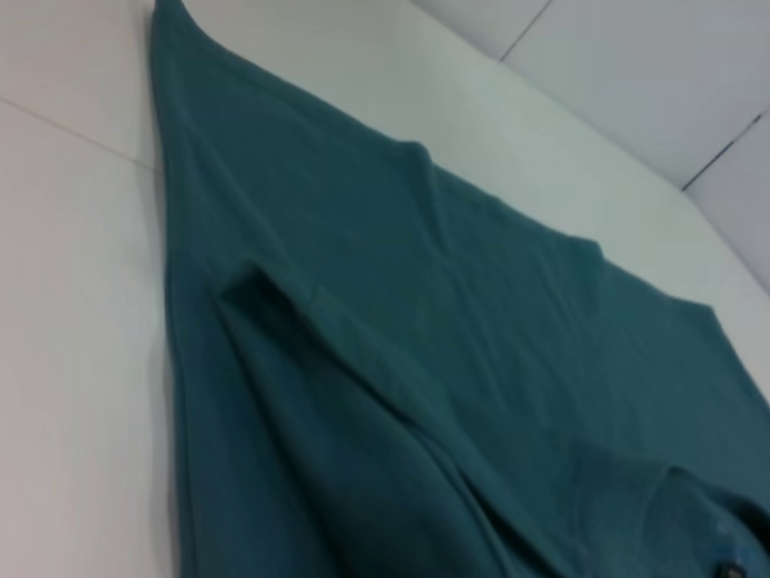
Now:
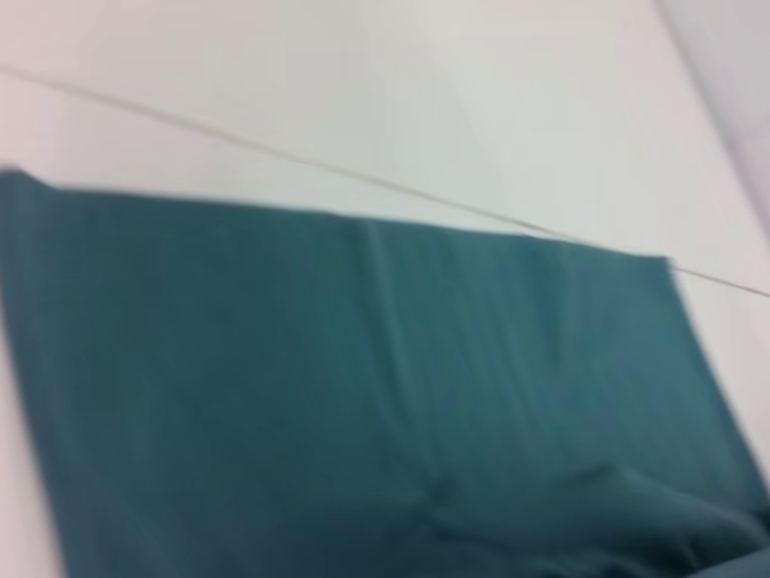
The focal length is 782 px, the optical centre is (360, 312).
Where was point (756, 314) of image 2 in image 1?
out of view
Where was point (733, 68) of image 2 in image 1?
out of view
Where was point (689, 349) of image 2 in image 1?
out of view
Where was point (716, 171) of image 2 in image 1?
out of view
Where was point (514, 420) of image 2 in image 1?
out of view
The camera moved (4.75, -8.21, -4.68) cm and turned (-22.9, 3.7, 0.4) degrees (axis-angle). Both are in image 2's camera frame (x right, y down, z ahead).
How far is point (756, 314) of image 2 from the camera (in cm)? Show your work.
In image 1: out of view, so can't triangulate
Estimated depth ≈ 74.8 cm
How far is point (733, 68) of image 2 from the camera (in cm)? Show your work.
In image 1: out of view, so can't triangulate
Estimated depth ≈ 95.9 cm
